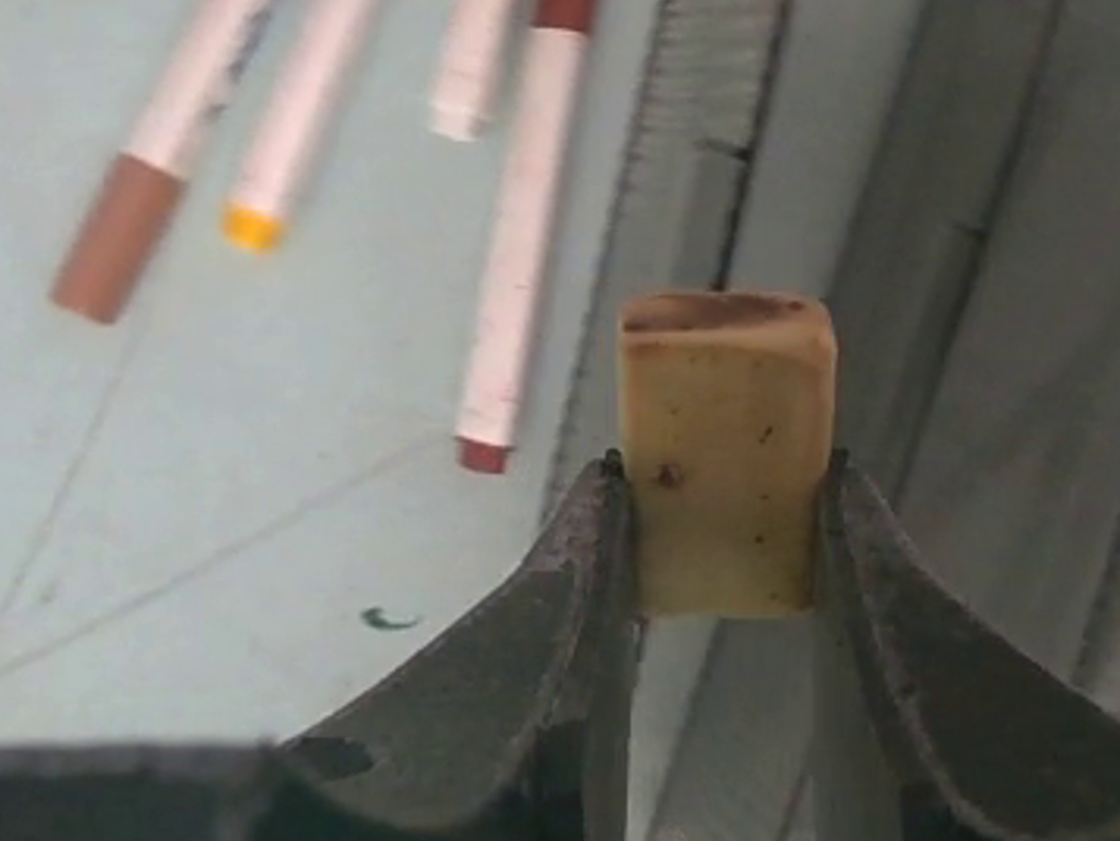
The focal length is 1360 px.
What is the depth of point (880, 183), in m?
0.311
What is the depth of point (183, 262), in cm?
25.8
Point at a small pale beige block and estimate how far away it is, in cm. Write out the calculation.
Position in the image: (726, 353)
Edge pixels: (729, 296), (729, 613)
Size in the image = 613 - 296 = 317 px
Physical size ≈ 3.4 cm
Distance = focal length * physical size / size in the image = 1360 * 3.4 / 317 = 14.6 cm
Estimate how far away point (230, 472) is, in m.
0.266
